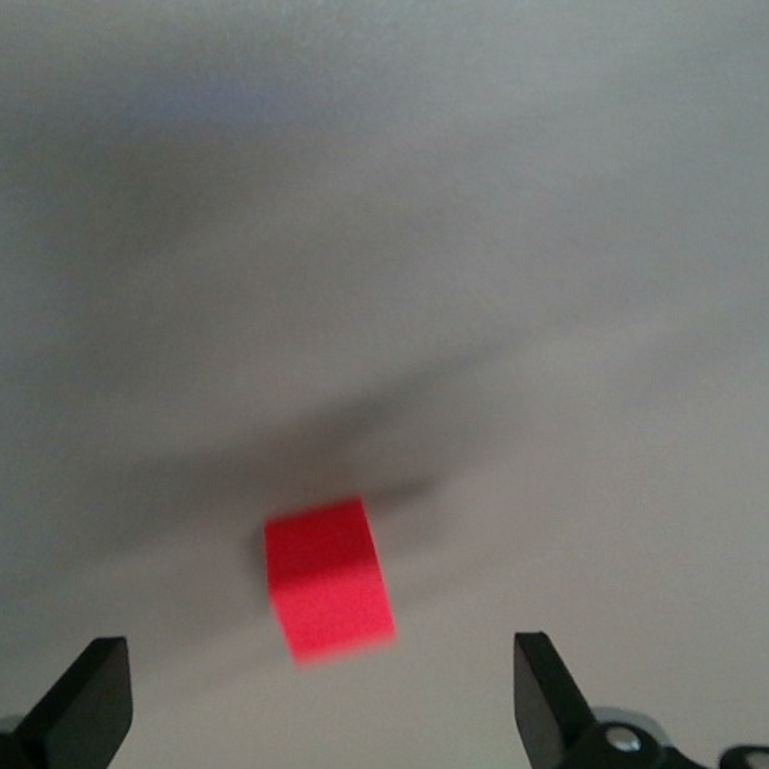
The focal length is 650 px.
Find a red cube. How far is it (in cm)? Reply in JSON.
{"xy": [323, 578], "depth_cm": 20.4}
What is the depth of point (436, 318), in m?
0.195
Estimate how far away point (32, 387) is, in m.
0.184
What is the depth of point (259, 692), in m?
0.272
